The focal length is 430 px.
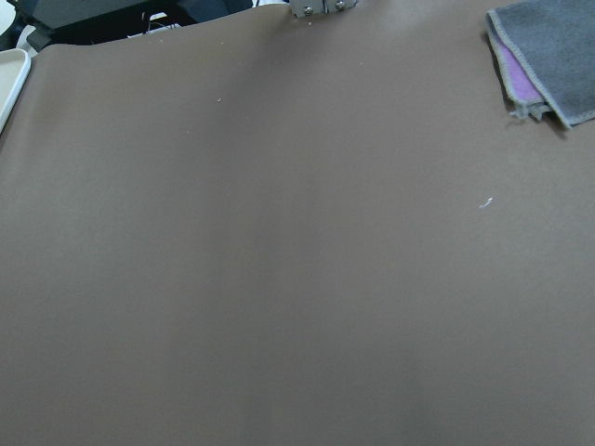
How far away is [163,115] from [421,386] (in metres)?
0.342

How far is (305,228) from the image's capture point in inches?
12.99

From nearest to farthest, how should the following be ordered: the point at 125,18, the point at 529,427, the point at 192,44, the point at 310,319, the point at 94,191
the point at 529,427, the point at 310,319, the point at 94,191, the point at 192,44, the point at 125,18

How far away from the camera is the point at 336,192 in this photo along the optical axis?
339 millimetres

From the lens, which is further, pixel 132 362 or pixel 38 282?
pixel 38 282

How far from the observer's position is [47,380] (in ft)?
1.056

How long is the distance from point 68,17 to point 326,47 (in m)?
0.353

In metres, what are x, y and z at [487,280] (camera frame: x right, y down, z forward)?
(0.122, 0.038, 0.279)

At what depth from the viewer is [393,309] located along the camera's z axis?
0.284 meters

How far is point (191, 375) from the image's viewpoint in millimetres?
296

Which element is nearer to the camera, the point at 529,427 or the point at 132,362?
the point at 529,427

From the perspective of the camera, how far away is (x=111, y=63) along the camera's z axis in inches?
19.65

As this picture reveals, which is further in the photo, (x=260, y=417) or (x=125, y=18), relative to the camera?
(x=125, y=18)

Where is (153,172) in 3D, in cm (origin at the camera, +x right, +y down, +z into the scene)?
(-13.4, -4.6, 39.9)

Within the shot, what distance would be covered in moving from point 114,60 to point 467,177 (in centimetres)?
41.4

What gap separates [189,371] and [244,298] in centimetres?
6.2

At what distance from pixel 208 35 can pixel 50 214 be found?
25.2 cm

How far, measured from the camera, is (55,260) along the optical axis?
37.6cm

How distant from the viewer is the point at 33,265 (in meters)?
0.380

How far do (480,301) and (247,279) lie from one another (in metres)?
0.161

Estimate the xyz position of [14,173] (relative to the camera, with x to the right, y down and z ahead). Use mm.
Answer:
(-297, -51, 447)

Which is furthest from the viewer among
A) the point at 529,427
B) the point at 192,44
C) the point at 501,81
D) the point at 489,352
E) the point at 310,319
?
the point at 192,44

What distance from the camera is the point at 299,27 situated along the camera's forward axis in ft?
1.462
